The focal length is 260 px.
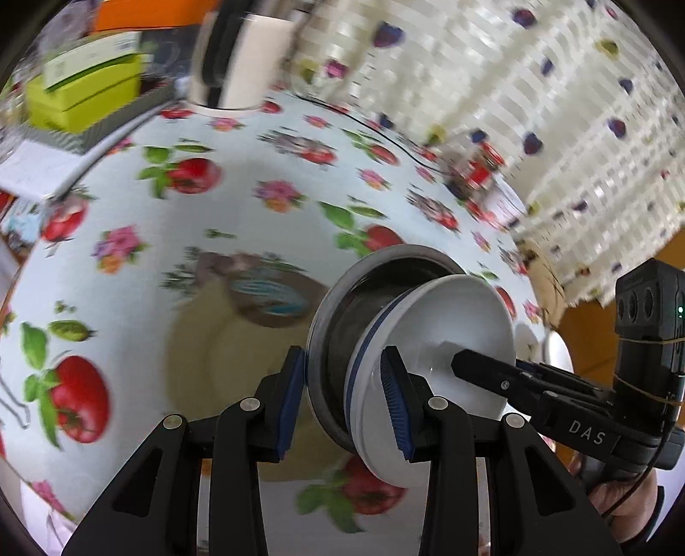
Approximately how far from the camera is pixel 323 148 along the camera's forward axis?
0.377m

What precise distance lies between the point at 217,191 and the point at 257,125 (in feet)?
0.582

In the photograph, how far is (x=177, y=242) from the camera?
0.204 metres

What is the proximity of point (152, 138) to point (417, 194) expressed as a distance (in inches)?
16.87

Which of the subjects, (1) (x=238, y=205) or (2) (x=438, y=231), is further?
(2) (x=438, y=231)

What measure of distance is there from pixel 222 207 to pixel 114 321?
0.505 ft

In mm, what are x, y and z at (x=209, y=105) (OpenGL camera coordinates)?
(-200, 277, -293)

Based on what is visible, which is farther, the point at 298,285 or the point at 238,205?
the point at 238,205

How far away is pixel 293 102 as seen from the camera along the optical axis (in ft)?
1.442

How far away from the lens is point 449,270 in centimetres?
14.5

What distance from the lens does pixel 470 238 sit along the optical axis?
1.438ft

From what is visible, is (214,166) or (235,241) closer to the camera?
(235,241)

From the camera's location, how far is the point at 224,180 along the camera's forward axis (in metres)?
0.260

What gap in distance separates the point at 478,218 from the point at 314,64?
48.4 cm

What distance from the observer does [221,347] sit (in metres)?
0.161

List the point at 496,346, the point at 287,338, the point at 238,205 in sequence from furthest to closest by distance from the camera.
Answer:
the point at 238,205 → the point at 287,338 → the point at 496,346

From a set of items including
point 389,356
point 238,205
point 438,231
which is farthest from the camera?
point 438,231

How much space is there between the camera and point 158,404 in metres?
0.140

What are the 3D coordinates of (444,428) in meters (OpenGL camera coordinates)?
(0.029, -0.040, -0.062)

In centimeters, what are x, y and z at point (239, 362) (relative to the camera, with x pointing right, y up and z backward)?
(-6.8, -5.1, -16.3)

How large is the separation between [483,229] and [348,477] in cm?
51.8

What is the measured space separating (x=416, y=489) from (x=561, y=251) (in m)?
1.040

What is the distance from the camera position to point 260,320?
7.11 inches
